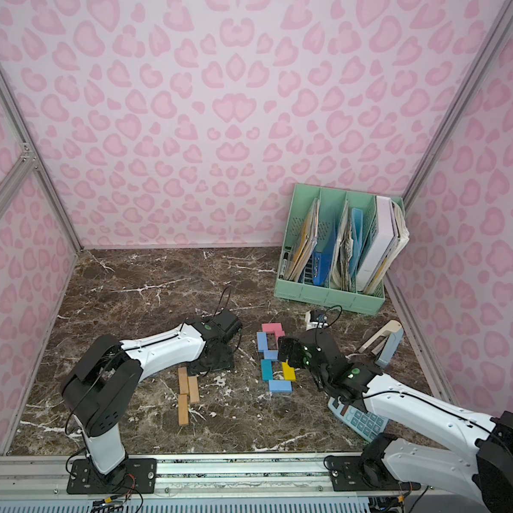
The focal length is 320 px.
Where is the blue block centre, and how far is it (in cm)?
(275, 385), 88.0 cm
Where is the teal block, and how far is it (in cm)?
(266, 365), 92.0 cm
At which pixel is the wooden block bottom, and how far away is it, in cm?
(183, 405), 85.2 cm
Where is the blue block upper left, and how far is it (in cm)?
(262, 336), 97.7 cm
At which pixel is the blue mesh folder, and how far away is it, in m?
(321, 271), 1.144 m
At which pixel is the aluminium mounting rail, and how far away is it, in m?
(13, 477), 0.756 m
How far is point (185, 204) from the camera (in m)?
1.136
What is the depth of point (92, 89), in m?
0.853
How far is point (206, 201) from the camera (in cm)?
113.3
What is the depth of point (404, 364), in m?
0.928
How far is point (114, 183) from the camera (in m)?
1.073
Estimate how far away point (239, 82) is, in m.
0.847
